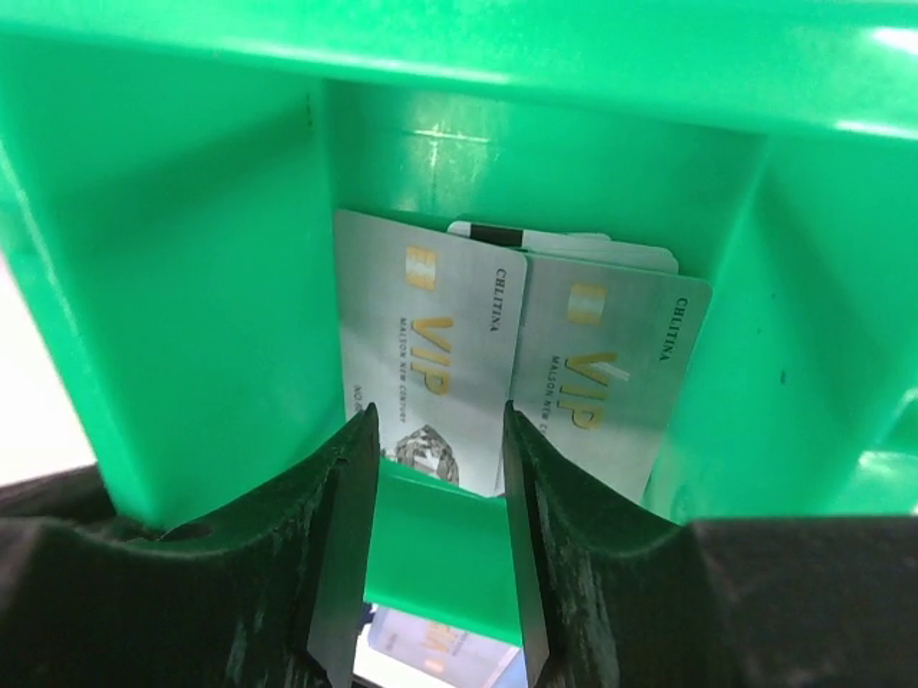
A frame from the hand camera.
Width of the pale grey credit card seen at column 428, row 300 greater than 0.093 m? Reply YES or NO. NO
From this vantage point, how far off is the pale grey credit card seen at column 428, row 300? Roughly 14.9 cm from the viewpoint.
